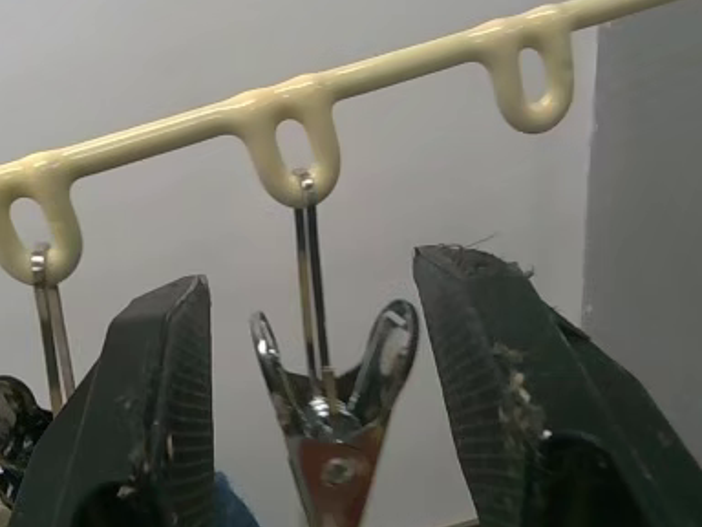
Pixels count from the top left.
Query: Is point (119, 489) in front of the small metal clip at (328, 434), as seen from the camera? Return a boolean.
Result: True
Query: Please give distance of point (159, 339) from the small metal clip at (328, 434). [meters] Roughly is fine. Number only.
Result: 0.06
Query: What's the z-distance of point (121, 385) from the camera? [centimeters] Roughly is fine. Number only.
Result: 7
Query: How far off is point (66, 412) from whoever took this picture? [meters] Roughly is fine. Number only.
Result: 0.07
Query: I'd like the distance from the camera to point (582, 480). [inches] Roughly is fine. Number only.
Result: 3
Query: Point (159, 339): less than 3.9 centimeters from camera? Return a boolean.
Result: False
